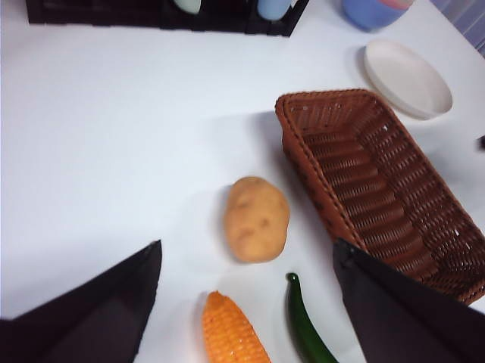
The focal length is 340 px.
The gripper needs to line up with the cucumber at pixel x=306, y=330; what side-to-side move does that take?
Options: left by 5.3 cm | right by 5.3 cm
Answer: right by 5.3 cm
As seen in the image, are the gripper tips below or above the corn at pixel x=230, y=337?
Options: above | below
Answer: above
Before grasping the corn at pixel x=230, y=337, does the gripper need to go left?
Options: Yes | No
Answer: Yes
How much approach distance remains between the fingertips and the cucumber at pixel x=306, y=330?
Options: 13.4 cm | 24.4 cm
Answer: 13.4 cm
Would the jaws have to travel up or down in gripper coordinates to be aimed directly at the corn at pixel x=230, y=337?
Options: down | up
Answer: down
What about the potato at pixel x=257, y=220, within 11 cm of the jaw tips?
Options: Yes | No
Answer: No
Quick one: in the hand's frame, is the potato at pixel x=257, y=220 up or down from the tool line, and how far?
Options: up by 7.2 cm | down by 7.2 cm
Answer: down by 7.2 cm
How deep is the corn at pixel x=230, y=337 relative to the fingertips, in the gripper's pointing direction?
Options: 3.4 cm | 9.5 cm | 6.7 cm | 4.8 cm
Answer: 9.5 cm
